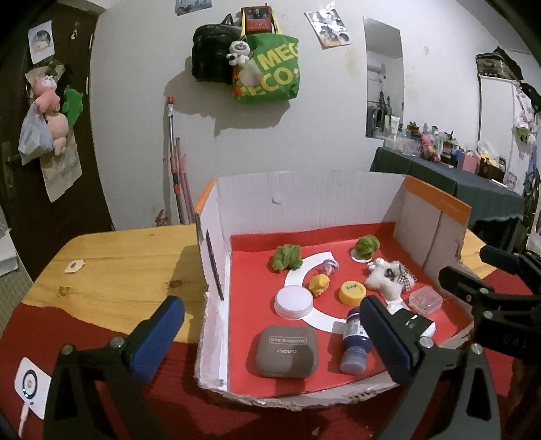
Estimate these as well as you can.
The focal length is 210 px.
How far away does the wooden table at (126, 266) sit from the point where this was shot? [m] 0.261 meters
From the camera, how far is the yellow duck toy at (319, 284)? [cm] 20.4 centimeters
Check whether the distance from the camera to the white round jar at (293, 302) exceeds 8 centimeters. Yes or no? Yes
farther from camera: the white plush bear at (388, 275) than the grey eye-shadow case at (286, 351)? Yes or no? Yes
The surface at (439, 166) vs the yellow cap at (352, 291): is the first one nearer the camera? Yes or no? No
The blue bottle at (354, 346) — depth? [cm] 13.1 centimeters
